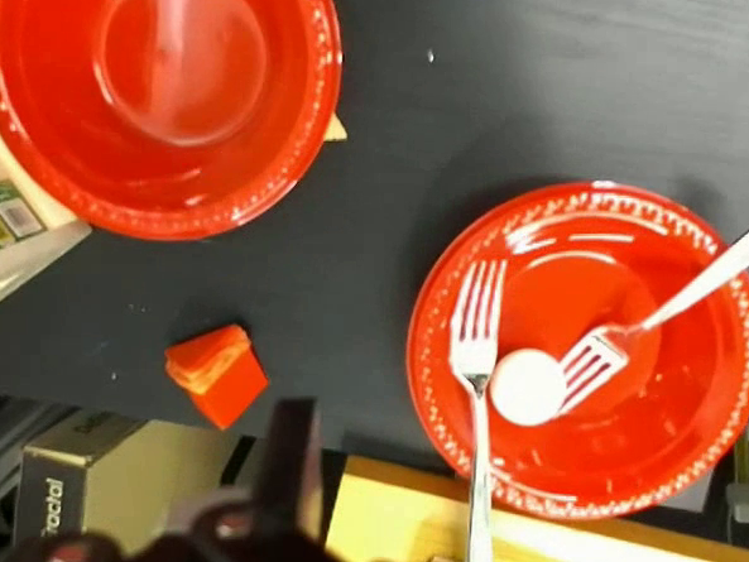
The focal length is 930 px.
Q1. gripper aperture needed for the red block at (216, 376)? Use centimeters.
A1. Approx. 4.7 cm

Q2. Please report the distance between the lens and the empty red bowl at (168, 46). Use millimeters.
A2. Approx. 481 mm

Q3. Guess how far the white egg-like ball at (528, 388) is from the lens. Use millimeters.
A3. Approx. 494 mm

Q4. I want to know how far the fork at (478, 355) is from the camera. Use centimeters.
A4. Approx. 46.7 cm

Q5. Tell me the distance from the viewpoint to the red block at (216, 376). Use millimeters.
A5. Approx. 487 mm

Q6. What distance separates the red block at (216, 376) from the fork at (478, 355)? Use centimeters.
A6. Approx. 13.7 cm

